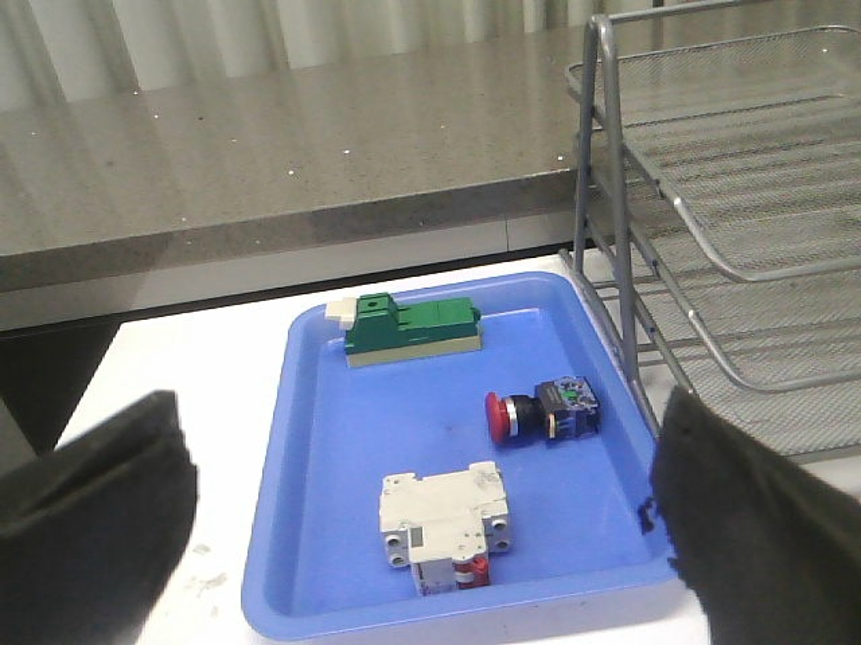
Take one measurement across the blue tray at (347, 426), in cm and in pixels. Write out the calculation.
Real span ≈ 25.8 cm
Edges: (262, 479), (642, 420)
Span in pixels = √((642 − 262)² + (479 − 420)²) = 385 px
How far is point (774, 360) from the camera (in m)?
0.507
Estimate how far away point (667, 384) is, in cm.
51.1
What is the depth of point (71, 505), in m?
0.071
